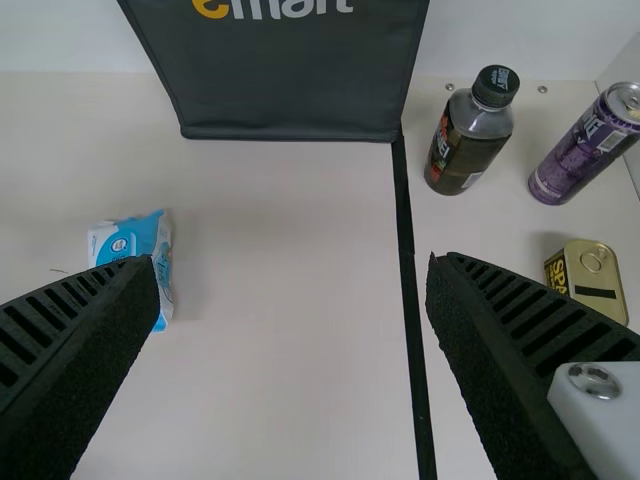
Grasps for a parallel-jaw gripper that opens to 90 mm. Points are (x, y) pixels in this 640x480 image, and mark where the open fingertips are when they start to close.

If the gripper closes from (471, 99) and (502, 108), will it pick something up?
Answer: No

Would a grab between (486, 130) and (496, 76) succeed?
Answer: Yes

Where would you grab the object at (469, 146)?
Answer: [[449, 93], [525, 114]]

